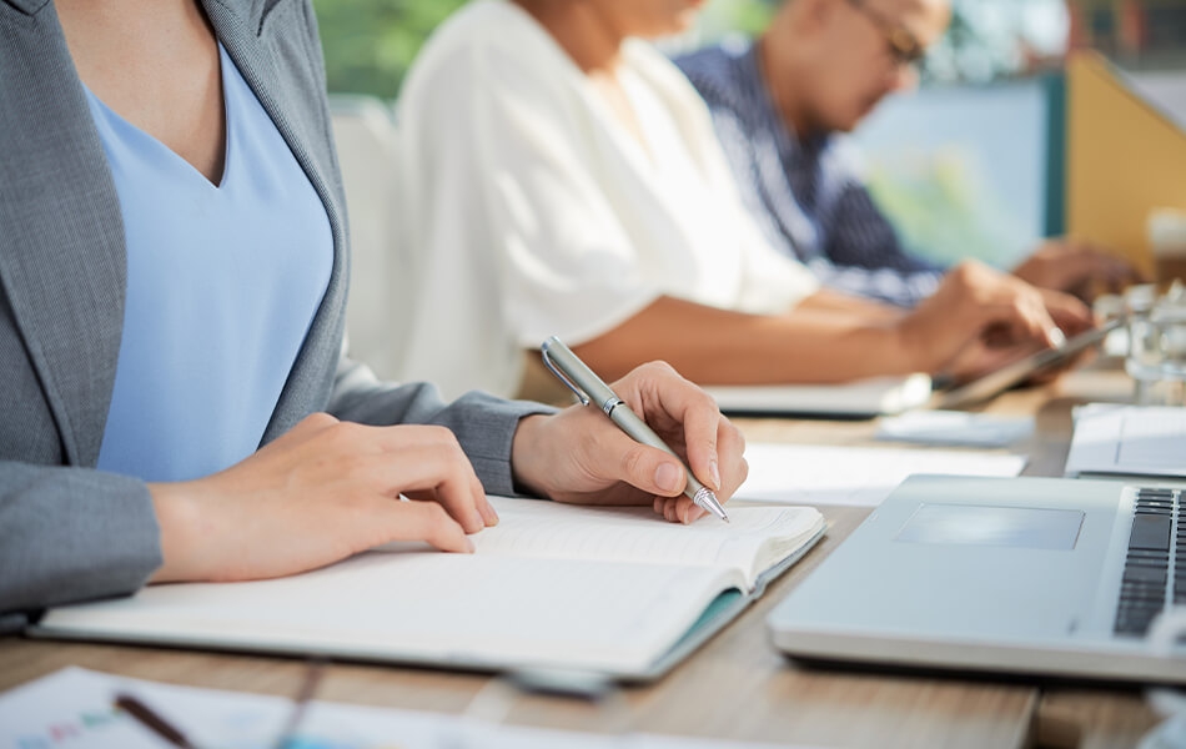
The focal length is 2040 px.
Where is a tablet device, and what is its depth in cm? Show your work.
Location: (1024, 370)
Endpoints: (936, 407), (1121, 322)
Size in pixels = sqrt((1121 - 936)**2 + (407 - 322)**2) = 204 px
Physical size ~ 16.4 cm
Depth = focal length * physical size / size in pixels = 2040 * 16.4 / 204 = 164.0 cm
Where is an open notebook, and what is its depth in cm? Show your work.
Location: (486, 597)
Endpoints: (36, 634), (823, 528)
Size in pixels = sqrt((823 - 36)**2 + (634 - 528)**2) = 794 px
Physical size ~ 36.2 cm
Depth = focal length * physical size / size in pixels = 2040 * 36.2 / 794 = 93.0 cm
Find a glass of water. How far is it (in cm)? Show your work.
Location: (1142, 343)
Endpoints: (1140, 286), (1146, 405)
Size in pixels = sqrt((1146 - 1140)**2 + (405 - 286)**2) = 119 px
Physical size ~ 9.2 cm
Depth = focal length * physical size / size in pixels = 2040 * 9.2 / 119 = 157.7 cm
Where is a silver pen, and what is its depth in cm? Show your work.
Location: (619, 413)
Endpoints: (544, 343), (727, 516)
Size in pixels = sqrt((727 - 544)**2 + (516 - 343)**2) = 252 px
Physical size ~ 13.6 cm
Depth = focal length * physical size / size in pixels = 2040 * 13.6 / 252 = 110.1 cm
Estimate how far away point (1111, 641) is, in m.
0.854
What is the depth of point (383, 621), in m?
0.899
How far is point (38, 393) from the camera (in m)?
1.003
